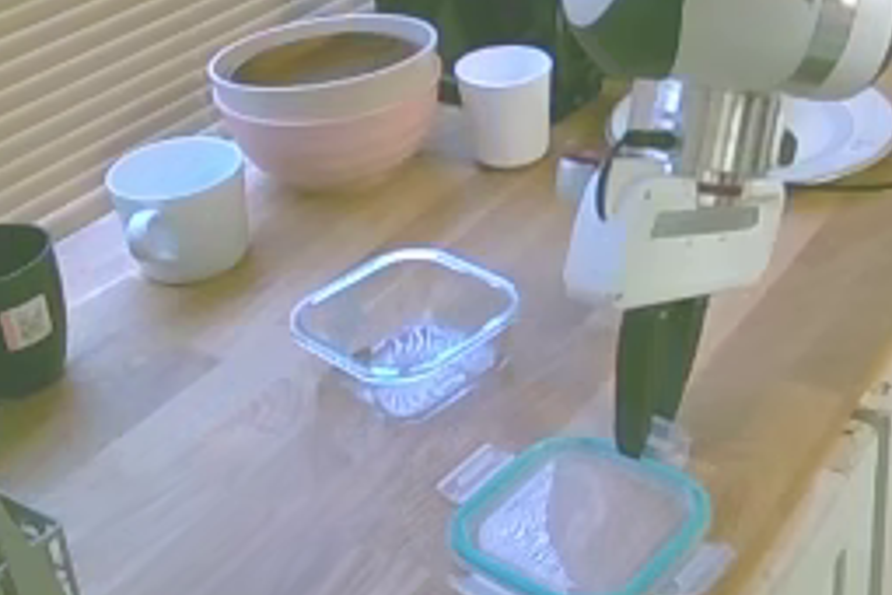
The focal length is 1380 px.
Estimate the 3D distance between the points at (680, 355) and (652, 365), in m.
0.039
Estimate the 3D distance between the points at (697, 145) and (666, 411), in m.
0.177
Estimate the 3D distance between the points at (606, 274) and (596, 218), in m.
0.031
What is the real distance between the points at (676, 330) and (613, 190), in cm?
14.0
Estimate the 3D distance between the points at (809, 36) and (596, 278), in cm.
17.2
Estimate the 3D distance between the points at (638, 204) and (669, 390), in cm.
16.0
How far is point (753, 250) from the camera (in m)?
0.877
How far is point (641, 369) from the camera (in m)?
0.809
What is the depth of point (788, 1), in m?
0.674
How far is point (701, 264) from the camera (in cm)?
81.8
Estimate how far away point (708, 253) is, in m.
0.823
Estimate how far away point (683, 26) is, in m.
0.660
